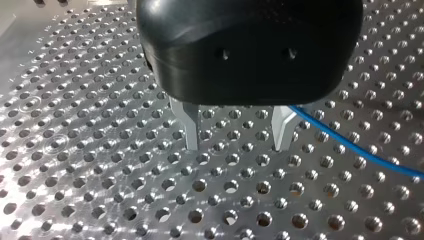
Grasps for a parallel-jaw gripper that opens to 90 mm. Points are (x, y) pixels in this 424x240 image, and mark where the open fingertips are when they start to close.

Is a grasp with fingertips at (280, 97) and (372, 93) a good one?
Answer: No

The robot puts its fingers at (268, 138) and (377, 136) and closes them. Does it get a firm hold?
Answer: Yes

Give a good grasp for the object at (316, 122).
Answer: [[326, 123], [330, 152]]

